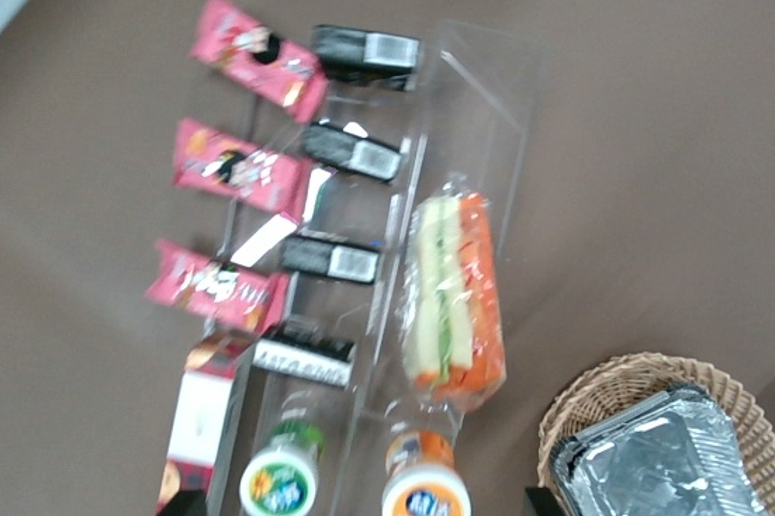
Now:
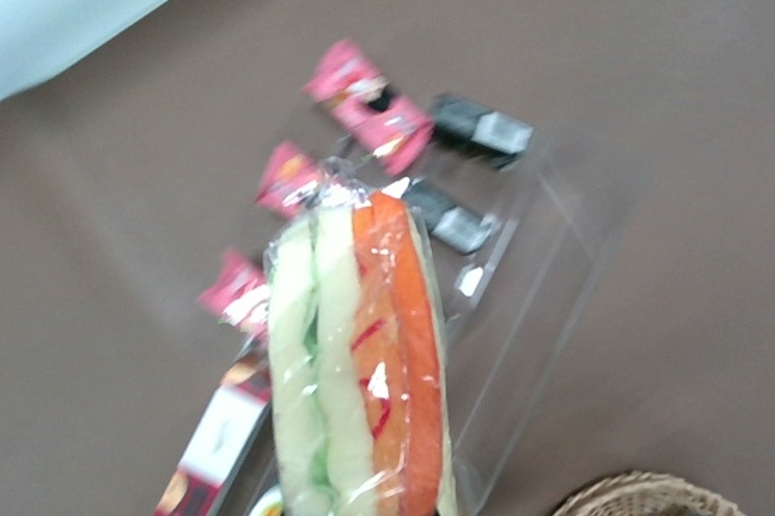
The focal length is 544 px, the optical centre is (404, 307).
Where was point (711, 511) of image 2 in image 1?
[692, 376]
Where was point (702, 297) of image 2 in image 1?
[643, 171]
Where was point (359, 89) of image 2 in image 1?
[244, 43]
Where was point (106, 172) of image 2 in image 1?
[21, 193]
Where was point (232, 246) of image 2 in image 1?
[165, 233]
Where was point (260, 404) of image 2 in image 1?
[228, 381]
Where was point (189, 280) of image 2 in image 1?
[135, 280]
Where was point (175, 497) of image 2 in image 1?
[172, 486]
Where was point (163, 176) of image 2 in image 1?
[80, 182]
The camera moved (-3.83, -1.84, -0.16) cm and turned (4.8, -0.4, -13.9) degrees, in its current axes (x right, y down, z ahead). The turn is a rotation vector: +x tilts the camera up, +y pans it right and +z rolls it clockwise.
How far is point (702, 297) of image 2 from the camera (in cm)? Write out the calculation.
In image 1: (643, 171)
Lens distortion: small
Without the rotation = (643, 171) rotated by (-4.8, 0.4, 13.9) degrees = (664, 279)
Shift in x = 664 - 702 = -38 px
Pixels from centre = 664 - 404 = 260 px
Depth = (focal length * move right - pixels from centre * move ahead) / shift = (544 * (-3.83) - 260 * (-0.16)) / (-38) = (-2083.52 - (-41.6)) / (-38) = -2041.92 / (-38) = 53.7 cm
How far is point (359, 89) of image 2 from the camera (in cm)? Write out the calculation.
In image 1: (244, 43)
Lens distortion: small
Without the rotation = (244, 43) rotated by (-4.8, 0.4, 13.9) degrees = (314, 69)
Shift in x = 314 - 359 = -45 px
Pixels from centre = 314 - 404 = -90 px
Depth = (focal length * move right - pixels from centre * move ahead) / shift = (544 * (-3.83) - (-90) * (-0.16)) / (-45) = (-2083.52 - 14.4) / (-45) = -2097.92 / (-45) = 46.6 cm
